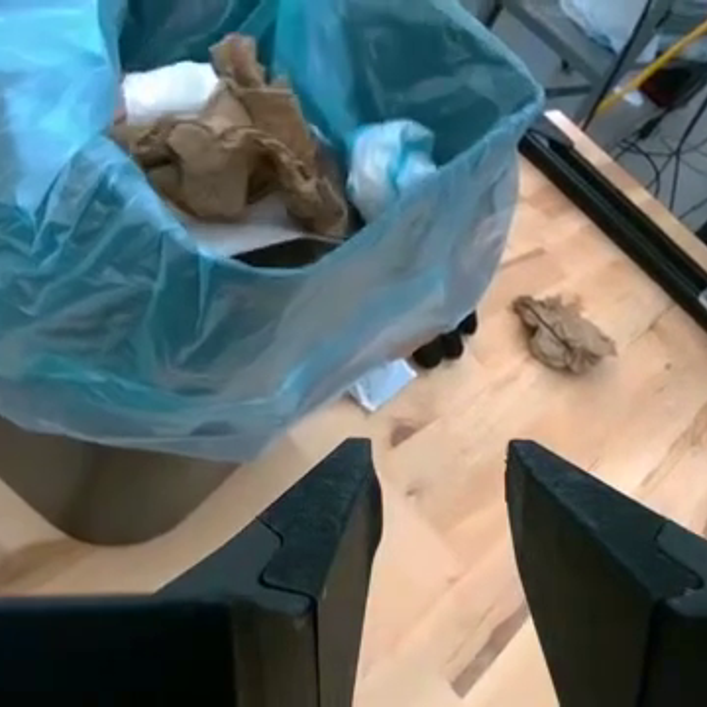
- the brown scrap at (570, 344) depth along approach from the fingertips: 41.1 cm
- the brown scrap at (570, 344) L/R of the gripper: Right
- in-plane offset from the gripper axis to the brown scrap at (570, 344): Right by 14.3 cm and down by 11.4 cm
